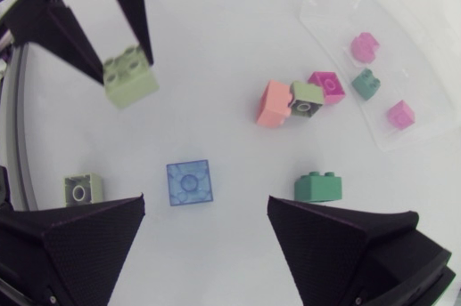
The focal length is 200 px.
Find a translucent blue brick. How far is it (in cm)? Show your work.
Location: (187, 173)
Opposite edges: (168, 185), (210, 180)
Span in the image = sqrt((210 - 168)^2 + (185 - 180)^2) = 42 px
True span: about 3.1 cm
Depth = focal length * true span / span in the image = 200 * 3.1 / 42 = 14.8 cm
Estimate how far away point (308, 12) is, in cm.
25.1
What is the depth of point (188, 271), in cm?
14.7
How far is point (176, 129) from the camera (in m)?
0.182
